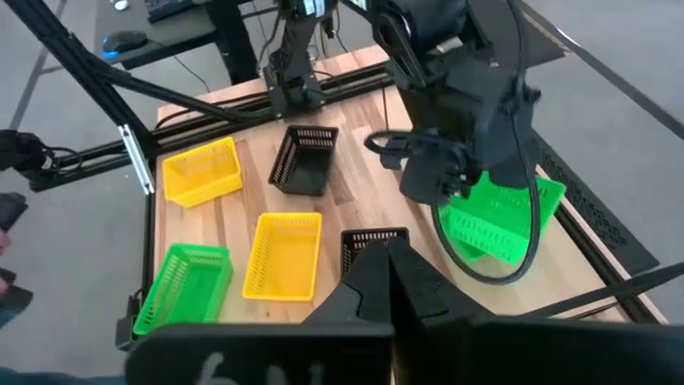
Input: Which is more close to camera, the spot at pixel (244, 112) or the spot at pixel (323, 235)?
A: the spot at pixel (244, 112)
B: the spot at pixel (323, 235)
Output: B
Input: nearer the camera? the spot at pixel (312, 99) or the spot at pixel (578, 78)
A: the spot at pixel (312, 99)
B: the spot at pixel (578, 78)
Output: A
Input: Straight-line distance, the spot at pixel (232, 152) to the spot at pixel (244, 36)?
A: 0.522 m
B: 2.332 m
C: 4.929 m
D: 1.104 m
Output: A
Input: Camera distance of the spot at pixel (232, 152)?
A: 1.339 m
B: 4.176 m
C: 0.758 m
D: 2.364 m
Output: C
Input: Need depth of the spot at pixel (72, 225) from the camera.
A: 1.844 m
B: 3.434 m
Output: A
Input: The spot at pixel (244, 36): less than 1.8 m from camera?
A: No
B: Yes
Output: B
Input: What is the Euclidean distance between the spot at pixel (312, 99) and the spot at pixel (323, 235)?
A: 0.357 m
B: 0.782 m
Output: A
